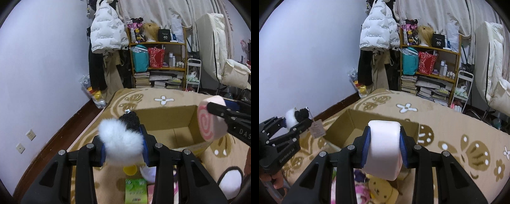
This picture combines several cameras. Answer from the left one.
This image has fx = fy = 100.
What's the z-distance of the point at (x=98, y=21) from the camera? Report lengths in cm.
~67.5 cm

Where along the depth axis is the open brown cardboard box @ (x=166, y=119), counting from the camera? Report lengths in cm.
~30.9 cm

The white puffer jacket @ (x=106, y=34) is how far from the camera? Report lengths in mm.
~725 mm

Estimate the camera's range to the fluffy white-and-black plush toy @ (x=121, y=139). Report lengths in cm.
~8.1 cm

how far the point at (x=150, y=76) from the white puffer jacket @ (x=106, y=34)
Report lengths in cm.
~75.8 cm

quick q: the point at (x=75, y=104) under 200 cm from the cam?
yes

